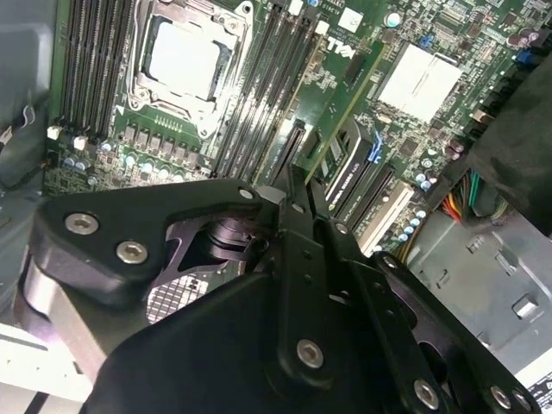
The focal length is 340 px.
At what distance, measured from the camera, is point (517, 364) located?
0.188m

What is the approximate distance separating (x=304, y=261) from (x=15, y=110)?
9.88 inches

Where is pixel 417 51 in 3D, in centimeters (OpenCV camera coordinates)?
(9.5, -10.3, 22.7)

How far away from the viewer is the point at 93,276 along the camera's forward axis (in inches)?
2.55

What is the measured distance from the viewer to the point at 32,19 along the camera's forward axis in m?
0.216

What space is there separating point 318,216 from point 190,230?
0.184ft

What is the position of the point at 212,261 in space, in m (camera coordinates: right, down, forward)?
(-0.019, 0.018, 0.106)

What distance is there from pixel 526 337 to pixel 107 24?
324 millimetres

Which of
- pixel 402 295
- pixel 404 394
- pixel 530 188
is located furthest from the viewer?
pixel 530 188

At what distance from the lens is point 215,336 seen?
6.6 centimetres

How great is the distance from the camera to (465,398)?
0.081 meters

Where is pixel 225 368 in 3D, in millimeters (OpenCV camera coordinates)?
(-9, 29, 61)

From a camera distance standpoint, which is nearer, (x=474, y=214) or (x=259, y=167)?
(x=474, y=214)

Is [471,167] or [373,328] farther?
[471,167]

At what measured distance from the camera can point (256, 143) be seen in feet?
0.899

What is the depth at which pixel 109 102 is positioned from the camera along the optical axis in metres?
0.257

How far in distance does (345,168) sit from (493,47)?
14.1 centimetres

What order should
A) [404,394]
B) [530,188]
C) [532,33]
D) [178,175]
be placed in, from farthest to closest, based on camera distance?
[178,175] > [532,33] > [530,188] > [404,394]

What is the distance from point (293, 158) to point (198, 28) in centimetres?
11.5

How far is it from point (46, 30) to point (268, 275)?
0.251 m

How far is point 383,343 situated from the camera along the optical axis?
0.074 m

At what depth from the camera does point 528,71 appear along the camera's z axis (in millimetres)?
235

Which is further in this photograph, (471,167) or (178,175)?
(178,175)
